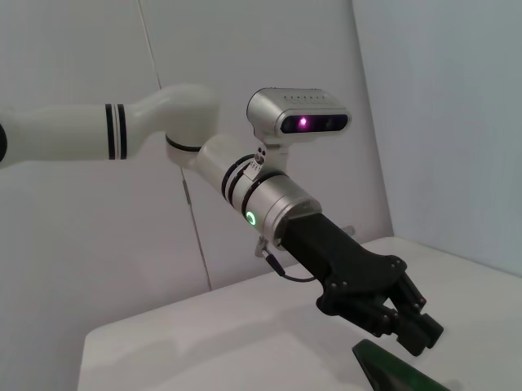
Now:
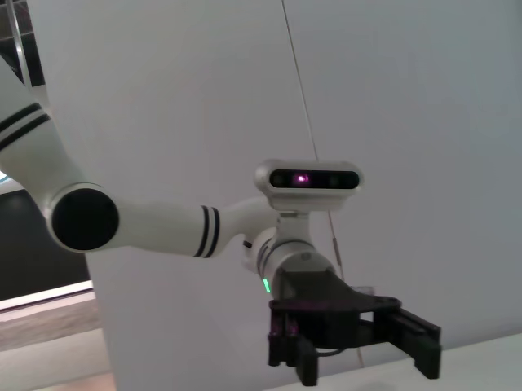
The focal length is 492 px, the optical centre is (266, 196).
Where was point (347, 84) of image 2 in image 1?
[194, 35]
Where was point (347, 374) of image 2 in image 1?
[197, 296]
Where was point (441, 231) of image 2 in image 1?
hidden
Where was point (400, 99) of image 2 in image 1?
[241, 53]
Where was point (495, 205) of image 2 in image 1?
[318, 149]
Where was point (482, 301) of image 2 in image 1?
hidden
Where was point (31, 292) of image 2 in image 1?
out of view
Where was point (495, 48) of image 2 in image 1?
[321, 11]
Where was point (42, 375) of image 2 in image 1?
out of view
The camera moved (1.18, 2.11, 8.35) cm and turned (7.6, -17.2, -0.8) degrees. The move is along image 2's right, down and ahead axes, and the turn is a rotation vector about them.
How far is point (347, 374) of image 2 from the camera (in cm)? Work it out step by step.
Same point in image 1: (197, 296)
Lens distortion: small
With the camera's turn undone = (197, 296) rotated by (-7.6, 17.2, 0.8) degrees = (344, 367)
Shift in y = 367 - 374 = -7 px, too small to triangulate
Estimated depth ~ 78.2 cm
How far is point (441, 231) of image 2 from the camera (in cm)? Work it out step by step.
Same point in image 1: hidden, so can't triangulate
Estimated depth ~ 80.5 cm
